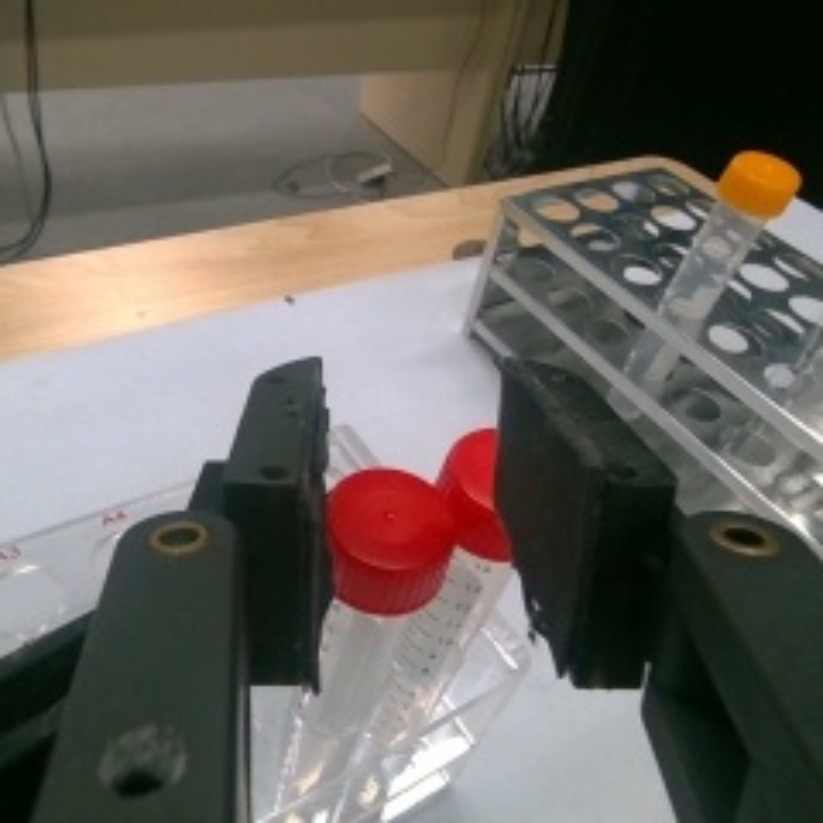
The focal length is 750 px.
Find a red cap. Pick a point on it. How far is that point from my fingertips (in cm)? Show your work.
Where the fingertips would meet: at (401, 424), depth ~ 11.2 cm
Red cap: at (389, 522), depth ~ 9.8 cm
Forward = object depth - fingertip depth = 9.8 - 11.2 = -1.4 cm
Right of the fingertips ~ -0.3 cm
Down from the fingertips ~ 1.3 cm
Distance = sqrt(forward**2 + right**2 + down**2) = sqrt((-1.4)**2 + (-0.3)**2 + 1.3**2) = 1.9 cm
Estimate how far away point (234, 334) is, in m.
0.340
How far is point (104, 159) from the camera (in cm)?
191.1
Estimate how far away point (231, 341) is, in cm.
33.7
